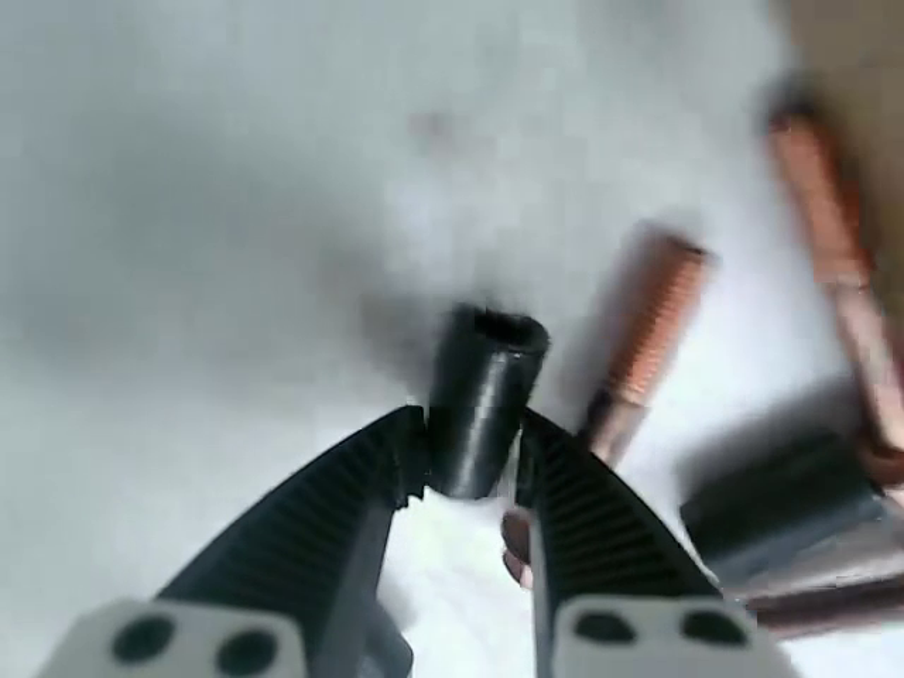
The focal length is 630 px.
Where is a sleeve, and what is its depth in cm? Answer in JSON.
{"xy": [483, 383], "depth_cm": 11.1}
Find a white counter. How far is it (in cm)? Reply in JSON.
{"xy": [185, 212], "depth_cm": 11.1}
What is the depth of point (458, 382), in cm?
11.4
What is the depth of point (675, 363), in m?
0.118
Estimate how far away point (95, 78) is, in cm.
10.2
